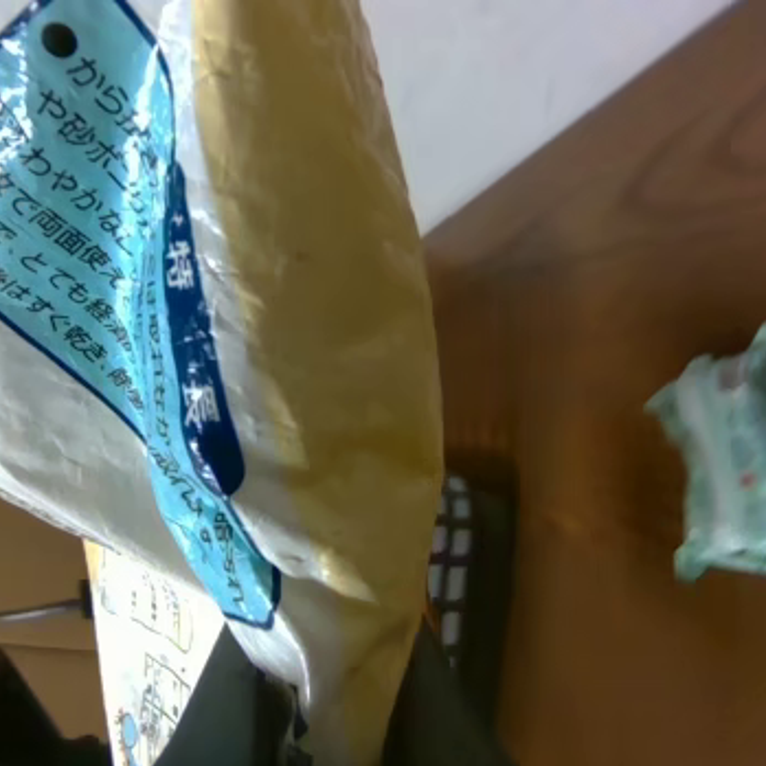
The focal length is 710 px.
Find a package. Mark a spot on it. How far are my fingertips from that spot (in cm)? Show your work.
Where the fingertips would meet: at (301, 653), depth ≈ 9.5 cm
Package: at (760, 530), depth ≈ 33.6 cm
Forward = object depth − fingertip depth = 33.6 − 9.5 = 24.1 cm
Right of the fingertips ≈ 21.8 cm
Down from the fingertips ≈ 3.1 cm
Straight-line distance = √(forward² + right² + down²) = √(24.1² + 21.8² + 3.1²) = 32.6 cm
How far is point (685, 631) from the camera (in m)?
0.408
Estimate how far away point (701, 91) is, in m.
0.473
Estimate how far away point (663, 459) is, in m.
0.449
